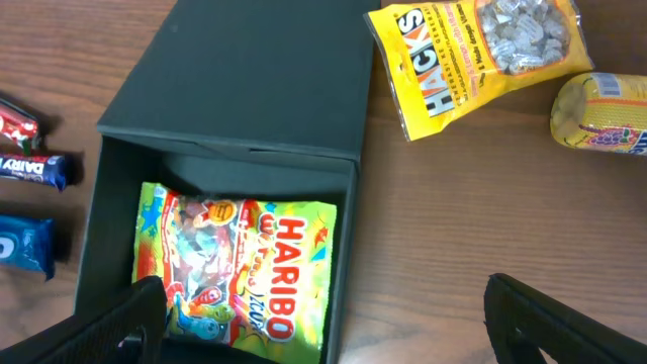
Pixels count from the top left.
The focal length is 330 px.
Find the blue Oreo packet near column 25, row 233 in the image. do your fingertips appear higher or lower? lower
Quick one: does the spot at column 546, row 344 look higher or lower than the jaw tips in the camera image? lower
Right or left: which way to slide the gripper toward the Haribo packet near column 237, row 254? left
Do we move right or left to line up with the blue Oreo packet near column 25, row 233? left
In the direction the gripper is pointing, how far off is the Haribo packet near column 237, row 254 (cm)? 16.0
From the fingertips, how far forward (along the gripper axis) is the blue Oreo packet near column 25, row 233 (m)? 0.185
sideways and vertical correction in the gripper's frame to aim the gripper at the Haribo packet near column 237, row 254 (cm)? left: 7.3; down: 10.5
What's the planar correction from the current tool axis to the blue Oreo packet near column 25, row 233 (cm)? left: 27.9; down: 10.1
